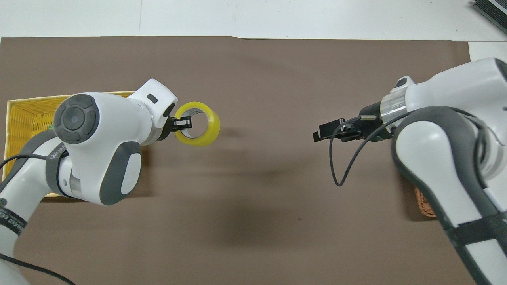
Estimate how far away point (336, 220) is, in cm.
85.2
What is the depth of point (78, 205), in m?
0.837
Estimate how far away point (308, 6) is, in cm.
96.2
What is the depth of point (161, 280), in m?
0.818
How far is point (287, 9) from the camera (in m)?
0.954
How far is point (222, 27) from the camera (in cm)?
93.7
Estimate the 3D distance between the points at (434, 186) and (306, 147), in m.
0.554
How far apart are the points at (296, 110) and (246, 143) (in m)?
0.198
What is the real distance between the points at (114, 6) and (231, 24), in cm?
41.2
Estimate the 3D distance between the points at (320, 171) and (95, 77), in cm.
79.8
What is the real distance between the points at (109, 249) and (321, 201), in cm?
66.5
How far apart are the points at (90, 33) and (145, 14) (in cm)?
19.9
